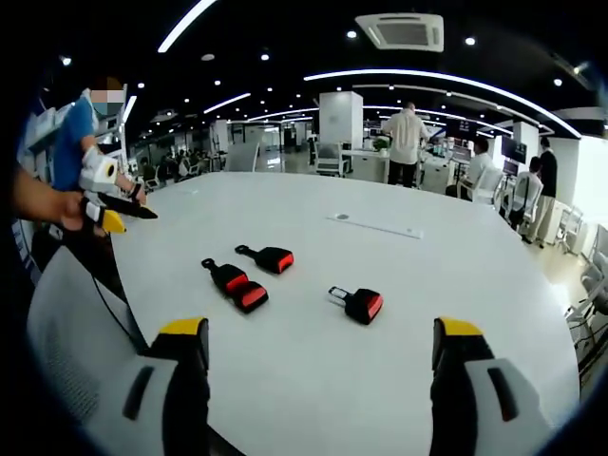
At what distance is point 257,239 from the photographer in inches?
20.26

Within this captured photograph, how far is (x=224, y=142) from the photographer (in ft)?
19.44

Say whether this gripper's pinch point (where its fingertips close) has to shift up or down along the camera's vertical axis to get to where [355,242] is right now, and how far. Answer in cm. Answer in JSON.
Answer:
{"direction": "up", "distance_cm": 3.6}

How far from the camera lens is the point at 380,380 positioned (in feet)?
0.61

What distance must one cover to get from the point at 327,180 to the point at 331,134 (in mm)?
4243

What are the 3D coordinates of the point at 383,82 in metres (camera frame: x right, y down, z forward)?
(1.758, -3.705, 3.675)

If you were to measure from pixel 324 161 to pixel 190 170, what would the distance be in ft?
13.59

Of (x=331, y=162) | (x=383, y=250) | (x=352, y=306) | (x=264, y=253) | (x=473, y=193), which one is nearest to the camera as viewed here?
(x=352, y=306)

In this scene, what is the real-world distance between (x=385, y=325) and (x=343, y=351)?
0.08 metres

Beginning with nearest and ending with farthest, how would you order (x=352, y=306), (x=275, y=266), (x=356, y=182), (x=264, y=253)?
(x=352, y=306), (x=275, y=266), (x=264, y=253), (x=356, y=182)

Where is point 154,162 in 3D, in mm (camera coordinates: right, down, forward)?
(-5001, -2212, 4614)

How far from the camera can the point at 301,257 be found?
1.434ft

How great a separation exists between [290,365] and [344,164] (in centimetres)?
341.0

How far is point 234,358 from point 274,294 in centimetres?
13.8

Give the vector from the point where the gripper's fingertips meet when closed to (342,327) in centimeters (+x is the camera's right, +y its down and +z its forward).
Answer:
(4.1, 7.8, 14.4)

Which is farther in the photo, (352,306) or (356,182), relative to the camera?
(356,182)

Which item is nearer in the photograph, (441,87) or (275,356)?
(275,356)

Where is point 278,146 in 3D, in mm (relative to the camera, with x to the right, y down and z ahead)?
(-1086, -2819, 6106)

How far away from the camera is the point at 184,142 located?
5.24 meters

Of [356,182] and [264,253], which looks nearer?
[264,253]

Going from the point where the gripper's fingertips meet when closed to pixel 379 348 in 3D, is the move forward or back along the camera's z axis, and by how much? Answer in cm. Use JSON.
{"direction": "forward", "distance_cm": 10.5}

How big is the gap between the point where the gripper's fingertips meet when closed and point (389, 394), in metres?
0.16

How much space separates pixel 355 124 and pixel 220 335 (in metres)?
5.24

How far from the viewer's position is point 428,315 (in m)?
0.27

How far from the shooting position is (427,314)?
27.2 cm

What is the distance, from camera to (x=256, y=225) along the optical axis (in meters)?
0.60

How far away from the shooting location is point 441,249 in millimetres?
446
